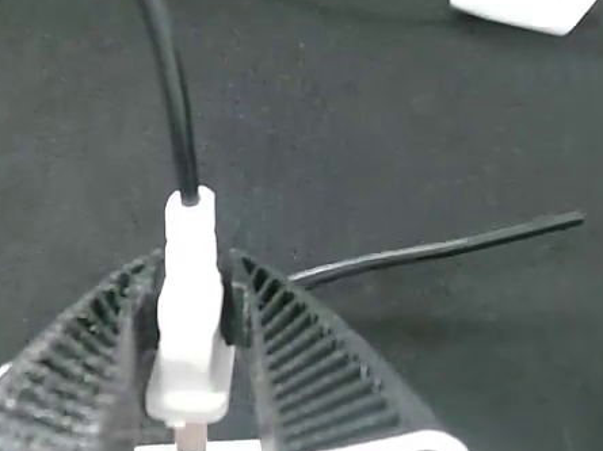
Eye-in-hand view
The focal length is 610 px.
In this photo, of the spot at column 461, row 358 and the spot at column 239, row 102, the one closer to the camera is the spot at column 461, row 358.
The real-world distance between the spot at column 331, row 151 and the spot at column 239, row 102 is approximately 1.5 inches.
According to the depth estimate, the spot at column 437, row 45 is 9.1 inches from the camera.
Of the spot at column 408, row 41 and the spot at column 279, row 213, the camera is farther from the spot at column 408, row 41.
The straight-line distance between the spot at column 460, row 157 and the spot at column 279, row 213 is 2.5 inches.
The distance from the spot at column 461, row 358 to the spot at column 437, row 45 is 4.5 inches.
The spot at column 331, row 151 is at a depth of 8.3 inches.
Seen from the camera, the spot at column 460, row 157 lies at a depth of 8.3 inches.
